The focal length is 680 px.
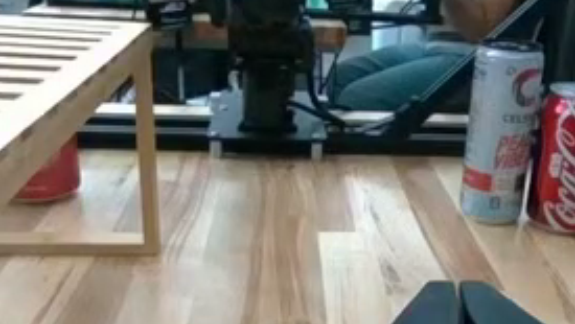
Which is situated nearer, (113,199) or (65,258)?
(65,258)

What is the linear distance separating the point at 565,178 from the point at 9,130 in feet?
1.47

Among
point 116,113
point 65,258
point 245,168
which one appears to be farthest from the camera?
point 116,113

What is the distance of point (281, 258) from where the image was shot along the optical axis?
528mm

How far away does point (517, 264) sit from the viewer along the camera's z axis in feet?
1.68

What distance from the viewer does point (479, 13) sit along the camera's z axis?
80.42 inches

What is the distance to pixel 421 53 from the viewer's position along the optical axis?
6.303ft

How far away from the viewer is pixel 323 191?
0.66 m

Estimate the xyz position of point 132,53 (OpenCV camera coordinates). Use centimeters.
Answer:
(-9.3, -6.7, 44.3)

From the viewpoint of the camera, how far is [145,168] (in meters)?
0.52

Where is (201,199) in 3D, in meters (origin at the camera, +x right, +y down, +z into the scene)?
(-0.075, 0.035, 0.638)

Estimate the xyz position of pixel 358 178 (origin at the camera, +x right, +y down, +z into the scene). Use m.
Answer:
(0.074, 0.017, 0.690)

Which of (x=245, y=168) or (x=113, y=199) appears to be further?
(x=245, y=168)

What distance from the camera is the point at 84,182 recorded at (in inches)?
26.49

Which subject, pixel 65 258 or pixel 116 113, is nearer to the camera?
pixel 65 258

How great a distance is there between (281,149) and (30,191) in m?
0.26

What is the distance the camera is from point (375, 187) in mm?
672

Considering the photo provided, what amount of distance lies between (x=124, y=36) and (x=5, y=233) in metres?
0.22

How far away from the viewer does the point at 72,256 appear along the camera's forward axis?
53.5 centimetres

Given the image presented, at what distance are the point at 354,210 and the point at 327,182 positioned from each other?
7.1cm

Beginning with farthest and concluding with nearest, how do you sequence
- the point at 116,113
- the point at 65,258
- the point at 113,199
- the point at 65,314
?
1. the point at 116,113
2. the point at 113,199
3. the point at 65,258
4. the point at 65,314

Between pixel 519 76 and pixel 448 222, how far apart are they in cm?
14.2

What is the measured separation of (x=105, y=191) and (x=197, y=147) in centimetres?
14.8
